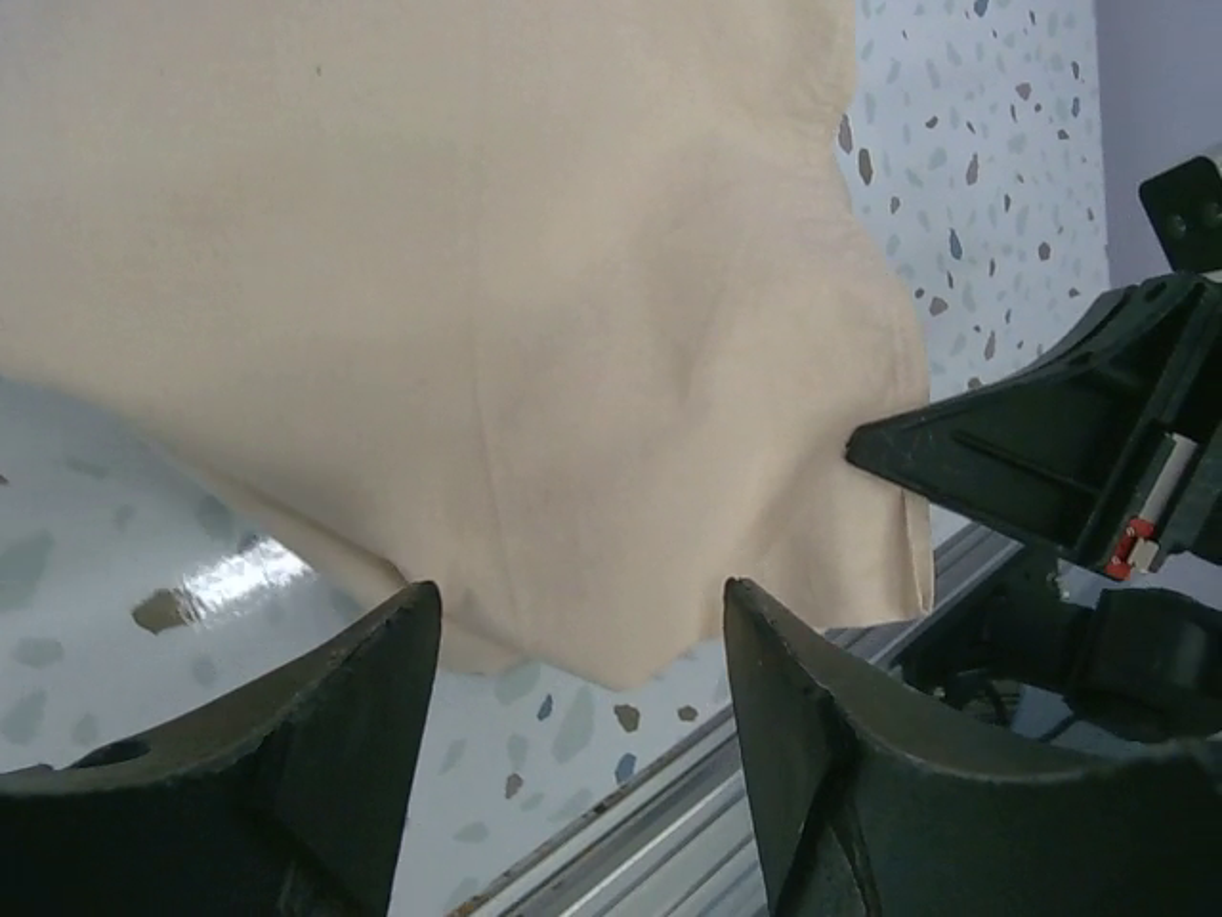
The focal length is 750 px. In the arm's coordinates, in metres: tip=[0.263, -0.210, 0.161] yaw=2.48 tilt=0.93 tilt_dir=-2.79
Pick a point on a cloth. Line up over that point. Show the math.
Cloth: pixel (510, 304)
Spot straight below the gripper: (415, 522)
Error right in the image: about 0.032 m
Error up in the image: about 0.067 m
Image right, in the arm's axes = (cos(yaw), sin(yaw)) = (cos(2.48), sin(2.48)) = (-0.789, 0.614)
Image up, in the arm's axes = (-sin(yaw), cos(yaw)) = (-0.614, -0.789)
Move = error right * image right + error up * image up = 0.032 * (-0.789, 0.614) + 0.067 * (-0.614, -0.789) = (-0.066, -0.033) m
Goal = tip + move = (0.263, -0.210) + (-0.066, -0.033) = (0.197, -0.243) m
Distance to move = sqrt((-0.066)^2 + (-0.033)^2) = 0.074 m
Lined up before moving (within 0.02 m)? 0.074 >= 0.02, so no
